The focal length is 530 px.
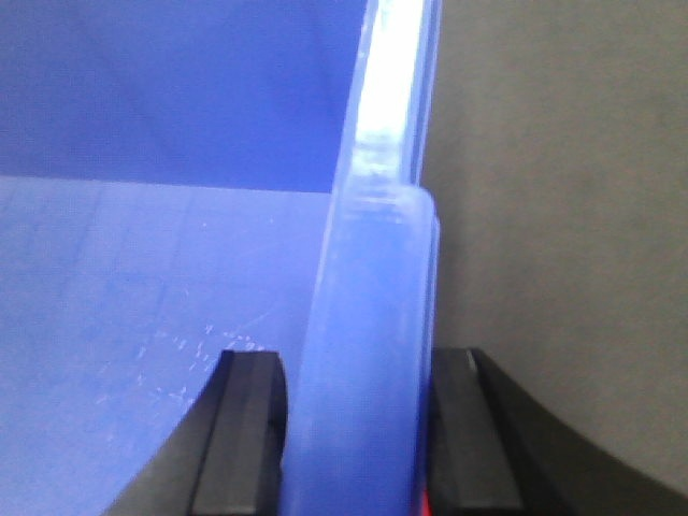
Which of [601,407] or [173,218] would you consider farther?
[601,407]

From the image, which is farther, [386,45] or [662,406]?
[662,406]

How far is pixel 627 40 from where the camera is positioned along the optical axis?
61.6 centimetres

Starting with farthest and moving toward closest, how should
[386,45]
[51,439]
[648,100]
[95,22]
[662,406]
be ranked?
[648,100], [662,406], [51,439], [95,22], [386,45]

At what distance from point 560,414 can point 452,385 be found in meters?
0.378

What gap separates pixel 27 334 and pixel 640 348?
447mm

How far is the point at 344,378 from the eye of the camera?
93 millimetres

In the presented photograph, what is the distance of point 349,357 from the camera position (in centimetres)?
9.4

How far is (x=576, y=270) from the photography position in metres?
0.485

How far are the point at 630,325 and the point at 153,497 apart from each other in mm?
470

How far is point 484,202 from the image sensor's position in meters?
0.523

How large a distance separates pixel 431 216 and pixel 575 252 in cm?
43.7

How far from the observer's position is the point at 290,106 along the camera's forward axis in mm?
249

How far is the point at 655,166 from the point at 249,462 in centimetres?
57.0

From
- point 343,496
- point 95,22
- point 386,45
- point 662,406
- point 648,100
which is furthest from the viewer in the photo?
point 648,100

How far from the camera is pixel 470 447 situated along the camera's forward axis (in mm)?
83

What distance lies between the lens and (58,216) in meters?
0.322

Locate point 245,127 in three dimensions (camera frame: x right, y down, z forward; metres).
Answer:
(-0.049, -0.057, 0.266)

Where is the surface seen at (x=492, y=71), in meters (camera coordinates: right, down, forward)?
(0.172, -0.195, 0.614)

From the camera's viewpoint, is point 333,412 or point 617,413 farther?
point 617,413

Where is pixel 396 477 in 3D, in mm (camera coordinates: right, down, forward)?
(9, 40, 89)

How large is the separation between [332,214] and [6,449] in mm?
246

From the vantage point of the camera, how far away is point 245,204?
311 mm
